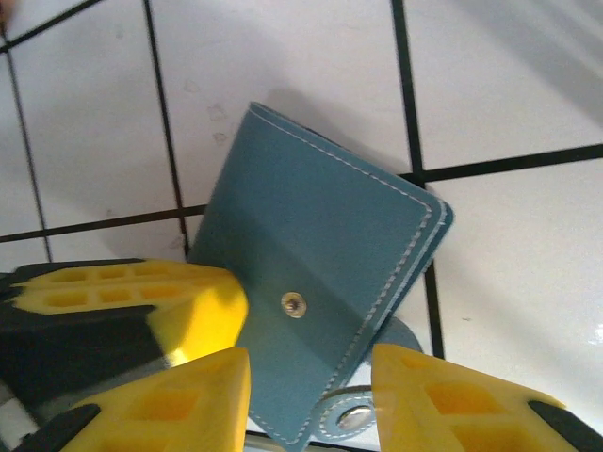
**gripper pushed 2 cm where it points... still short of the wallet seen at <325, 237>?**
Yes

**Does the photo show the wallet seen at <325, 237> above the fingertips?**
Yes

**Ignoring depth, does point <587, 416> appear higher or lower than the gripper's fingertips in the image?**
Lower

